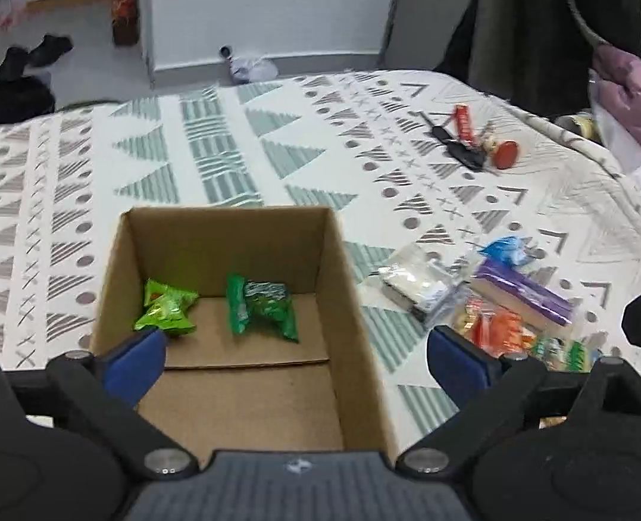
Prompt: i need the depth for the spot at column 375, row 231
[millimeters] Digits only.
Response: 456

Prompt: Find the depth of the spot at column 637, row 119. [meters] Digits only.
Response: 0.575

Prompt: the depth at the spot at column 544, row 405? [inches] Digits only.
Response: 3.3

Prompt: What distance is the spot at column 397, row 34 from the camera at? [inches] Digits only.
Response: 62.7

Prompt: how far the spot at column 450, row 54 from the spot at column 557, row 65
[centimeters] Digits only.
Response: 24.0

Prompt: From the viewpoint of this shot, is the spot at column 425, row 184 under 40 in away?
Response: Yep.

